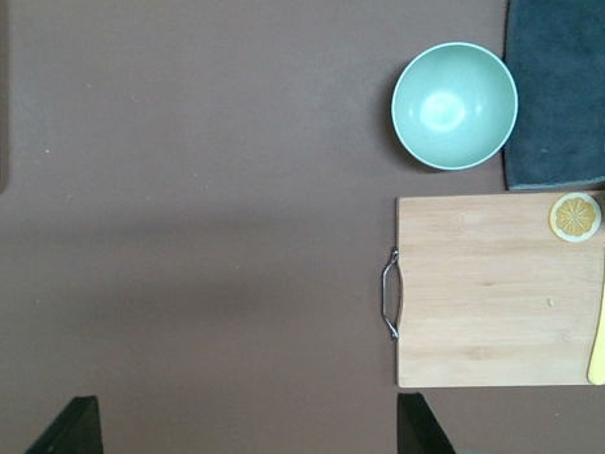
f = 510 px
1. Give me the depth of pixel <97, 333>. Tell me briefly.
About 629 millimeters from the camera.
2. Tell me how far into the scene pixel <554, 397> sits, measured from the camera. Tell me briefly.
Close to 639 millimeters.
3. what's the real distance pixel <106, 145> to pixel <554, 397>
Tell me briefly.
Around 633 millimeters, point to point.
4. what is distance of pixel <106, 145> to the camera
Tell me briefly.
I'd say 596 millimeters.
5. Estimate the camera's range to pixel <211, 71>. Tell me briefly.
Close to 584 millimeters.
